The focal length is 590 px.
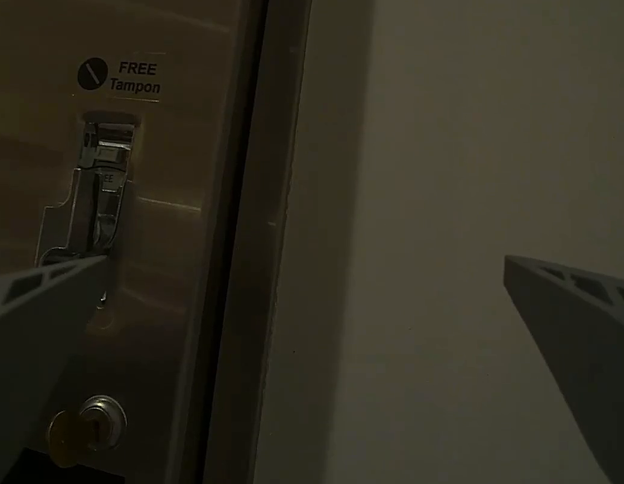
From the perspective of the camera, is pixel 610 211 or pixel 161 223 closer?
pixel 161 223

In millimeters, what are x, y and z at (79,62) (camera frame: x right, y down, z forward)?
(-113, -83, 268)

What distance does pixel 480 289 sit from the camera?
286 mm

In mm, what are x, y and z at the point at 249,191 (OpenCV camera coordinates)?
(-32, -23, 301)

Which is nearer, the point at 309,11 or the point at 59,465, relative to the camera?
the point at 59,465

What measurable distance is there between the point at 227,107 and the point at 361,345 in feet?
0.427

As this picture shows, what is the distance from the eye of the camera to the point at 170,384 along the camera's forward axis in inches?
9.89

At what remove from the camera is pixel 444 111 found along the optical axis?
29.4 centimetres

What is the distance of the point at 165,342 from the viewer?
0.828 feet

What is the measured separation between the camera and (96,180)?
0.262 metres

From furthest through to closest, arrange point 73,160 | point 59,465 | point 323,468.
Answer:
point 323,468, point 73,160, point 59,465

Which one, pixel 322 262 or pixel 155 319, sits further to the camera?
pixel 322 262

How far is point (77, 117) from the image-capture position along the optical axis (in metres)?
0.266

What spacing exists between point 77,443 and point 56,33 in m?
0.187

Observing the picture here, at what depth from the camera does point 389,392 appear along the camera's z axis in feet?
0.950

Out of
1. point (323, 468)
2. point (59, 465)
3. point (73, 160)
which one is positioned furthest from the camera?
point (323, 468)

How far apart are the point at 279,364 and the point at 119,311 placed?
0.084 metres

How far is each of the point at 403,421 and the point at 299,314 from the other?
0.069 m

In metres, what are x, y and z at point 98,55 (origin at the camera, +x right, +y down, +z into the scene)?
(-0.103, -0.086, 0.266)

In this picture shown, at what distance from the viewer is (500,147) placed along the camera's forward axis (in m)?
0.288

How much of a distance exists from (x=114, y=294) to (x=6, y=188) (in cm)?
7.7

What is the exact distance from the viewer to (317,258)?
0.300m

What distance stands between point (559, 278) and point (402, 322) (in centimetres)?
20.0
